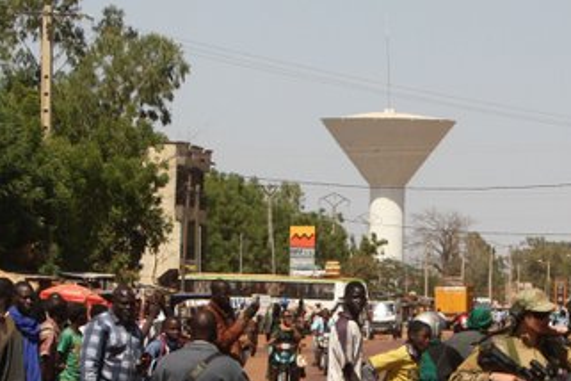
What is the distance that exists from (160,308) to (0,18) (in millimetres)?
42858

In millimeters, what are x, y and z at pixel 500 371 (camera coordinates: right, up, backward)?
(1245, -1044, -10777)

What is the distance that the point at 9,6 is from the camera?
66.4 metres

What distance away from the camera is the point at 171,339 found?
64.9ft

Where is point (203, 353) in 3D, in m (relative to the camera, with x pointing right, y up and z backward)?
(-0.55, -1.09, -12.49)

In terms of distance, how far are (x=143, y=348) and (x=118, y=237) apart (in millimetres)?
43715

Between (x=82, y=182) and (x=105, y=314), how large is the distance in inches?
1506

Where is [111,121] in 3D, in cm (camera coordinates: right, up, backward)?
(-591, 231, -6392)

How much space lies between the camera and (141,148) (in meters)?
64.2

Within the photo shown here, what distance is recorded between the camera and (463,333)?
59.7 feet

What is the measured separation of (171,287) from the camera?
87.1 feet

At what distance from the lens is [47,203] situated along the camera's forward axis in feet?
154

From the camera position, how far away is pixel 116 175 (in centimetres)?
5719

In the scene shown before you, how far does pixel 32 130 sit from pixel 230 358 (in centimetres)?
3585

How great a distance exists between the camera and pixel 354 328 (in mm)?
16234

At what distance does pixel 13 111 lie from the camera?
150ft
